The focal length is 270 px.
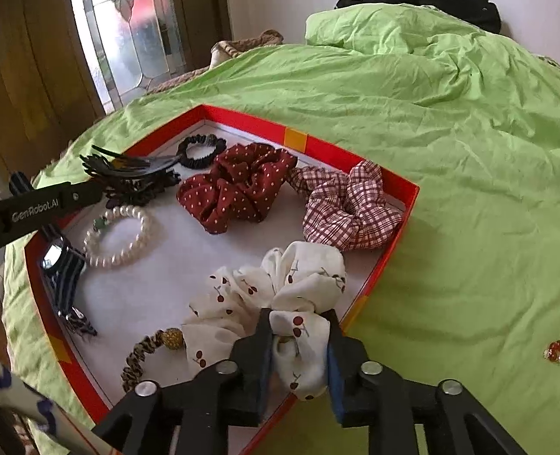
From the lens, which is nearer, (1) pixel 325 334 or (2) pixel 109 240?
(1) pixel 325 334

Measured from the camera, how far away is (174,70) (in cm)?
84.3

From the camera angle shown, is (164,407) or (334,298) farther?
(334,298)

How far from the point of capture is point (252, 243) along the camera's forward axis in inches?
7.43

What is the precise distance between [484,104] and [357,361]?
489 millimetres

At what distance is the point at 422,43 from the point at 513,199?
0.377 metres

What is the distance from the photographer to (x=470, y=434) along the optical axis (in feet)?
0.134

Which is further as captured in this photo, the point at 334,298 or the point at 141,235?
the point at 141,235

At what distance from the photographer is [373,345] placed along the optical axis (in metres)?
0.142

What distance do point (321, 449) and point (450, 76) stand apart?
0.538 m

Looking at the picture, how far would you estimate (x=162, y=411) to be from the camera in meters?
0.059

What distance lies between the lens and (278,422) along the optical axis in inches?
4.57

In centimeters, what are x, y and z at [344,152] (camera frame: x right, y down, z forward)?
(5.5, -6.6, 22.1)

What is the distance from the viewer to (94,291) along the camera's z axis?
0.168m

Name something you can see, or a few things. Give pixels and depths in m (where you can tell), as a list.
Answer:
- plaid scrunchie [348,208]
- dark red dotted scrunchie [235,186]: 0.177 m
- striped watch band [62,278]
- black hair tie [201,150]
- leopard hair tie [138,353]
- red-walled tray [391,247]: 0.156 m

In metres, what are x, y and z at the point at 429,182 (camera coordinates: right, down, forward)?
(0.150, -0.048, 0.237)

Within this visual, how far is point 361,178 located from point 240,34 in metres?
1.112

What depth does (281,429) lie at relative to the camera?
113 mm
